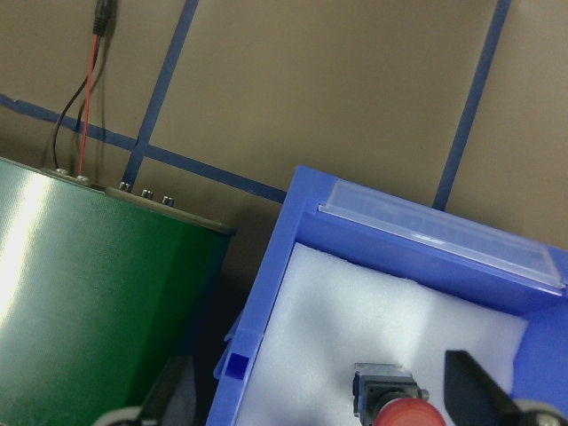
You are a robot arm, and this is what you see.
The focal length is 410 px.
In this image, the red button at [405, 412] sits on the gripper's right.
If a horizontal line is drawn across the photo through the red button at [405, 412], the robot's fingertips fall above it.
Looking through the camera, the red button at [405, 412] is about 21.1 cm away.
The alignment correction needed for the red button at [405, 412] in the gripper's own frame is 4.9 cm right and 4.9 cm down.
